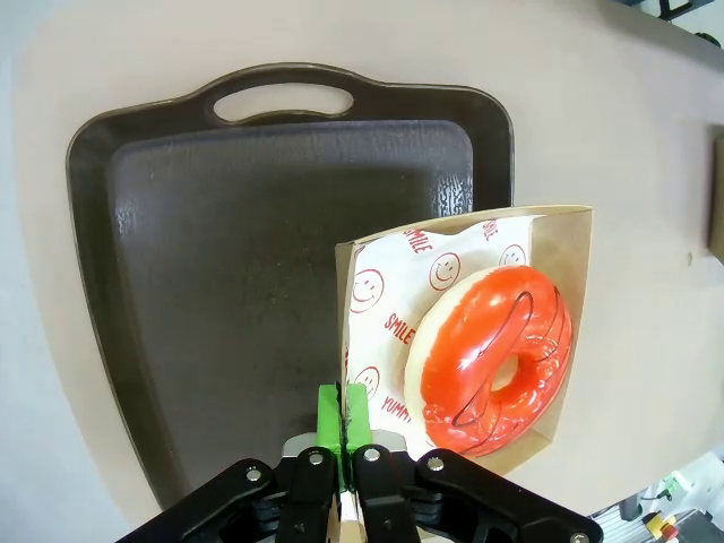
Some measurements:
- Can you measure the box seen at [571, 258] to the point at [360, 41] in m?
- 0.19 metres.
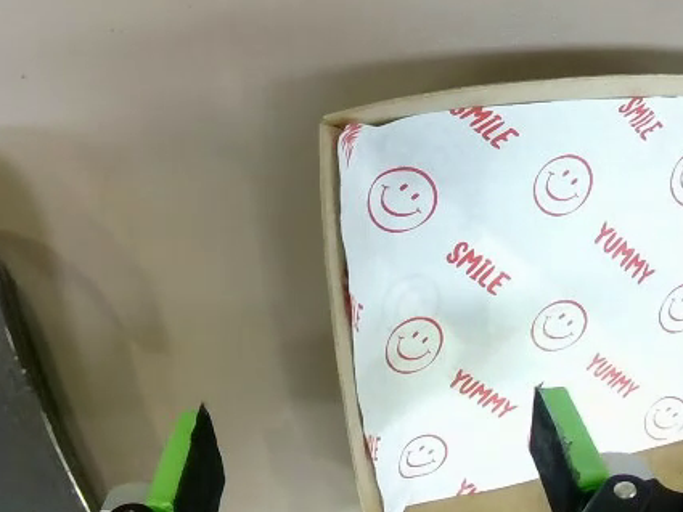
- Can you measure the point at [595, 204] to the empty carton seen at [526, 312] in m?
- 0.04 metres.
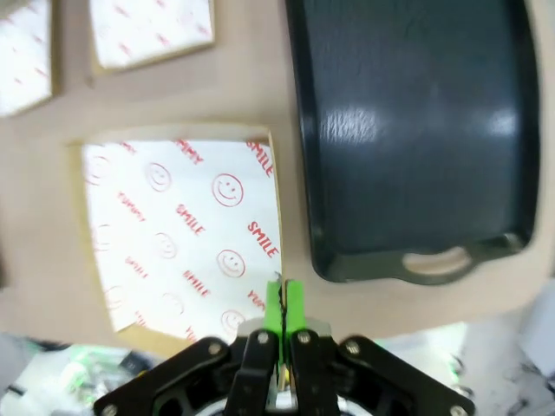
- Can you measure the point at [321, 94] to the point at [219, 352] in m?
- 0.26 metres.
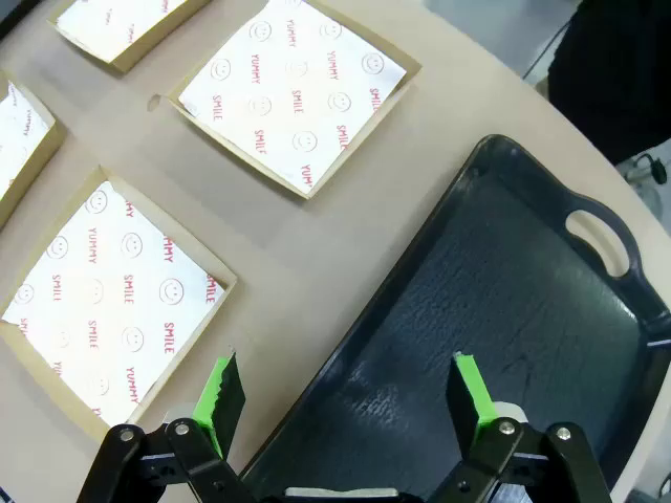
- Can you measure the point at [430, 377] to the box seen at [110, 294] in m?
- 0.23 metres.
